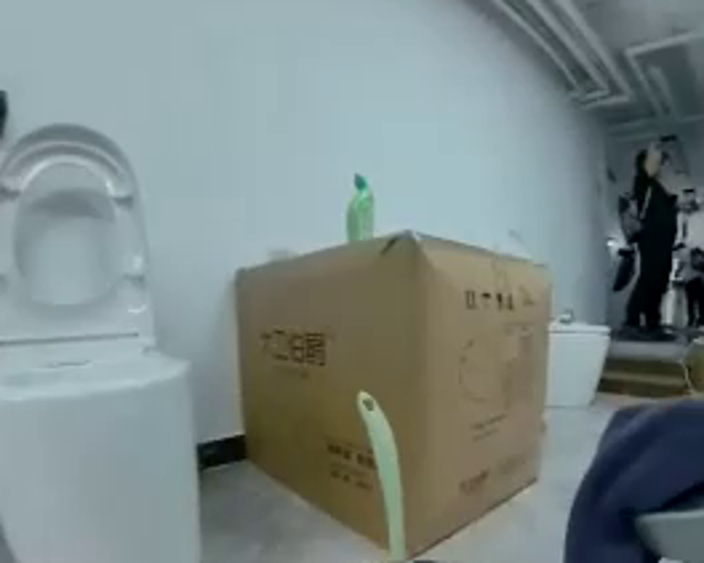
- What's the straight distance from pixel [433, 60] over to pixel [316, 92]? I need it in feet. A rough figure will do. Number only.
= 3
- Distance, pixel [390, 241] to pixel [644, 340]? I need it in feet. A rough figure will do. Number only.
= 9
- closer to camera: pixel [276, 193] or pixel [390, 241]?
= pixel [390, 241]
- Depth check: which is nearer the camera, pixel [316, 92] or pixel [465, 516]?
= pixel [465, 516]
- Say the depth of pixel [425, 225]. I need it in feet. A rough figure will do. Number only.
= 6
